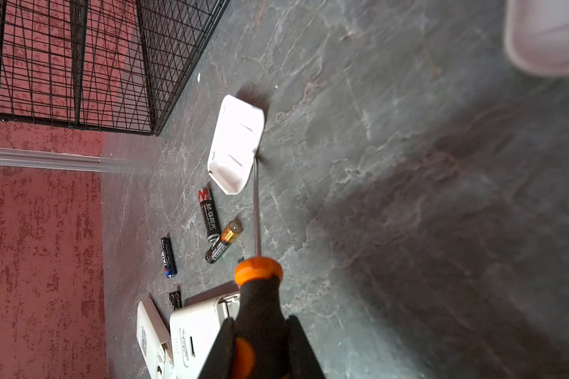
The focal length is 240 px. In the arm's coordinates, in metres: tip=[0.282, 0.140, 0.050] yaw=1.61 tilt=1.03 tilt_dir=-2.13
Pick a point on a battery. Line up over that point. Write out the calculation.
Battery: pixel (233, 229)
Spot straight below the gripper: (318, 306)
Offset right in the image ≈ -0.063 m
Offset up in the image ≈ 0.029 m
Image right, in the arm's axes = (cos(yaw), sin(yaw)) = (cos(1.61), sin(1.61)) = (-0.039, 0.999)
Image up, in the arm's axes = (-sin(yaw), cos(yaw)) = (-0.999, -0.039)
Move = offset right · image right + offset up · image up = -0.063 · (-0.039, 0.999) + 0.029 · (-0.999, -0.039) = (-0.027, -0.064) m
New position = tip + move = (0.282, 0.140) + (-0.027, -0.064) = (0.255, 0.076) m
Length of the move = √((-0.027)² + (-0.064)²) = 0.069 m
Lined up to begin with (within 0.02 m)? 0.069 ≥ 0.02, so no
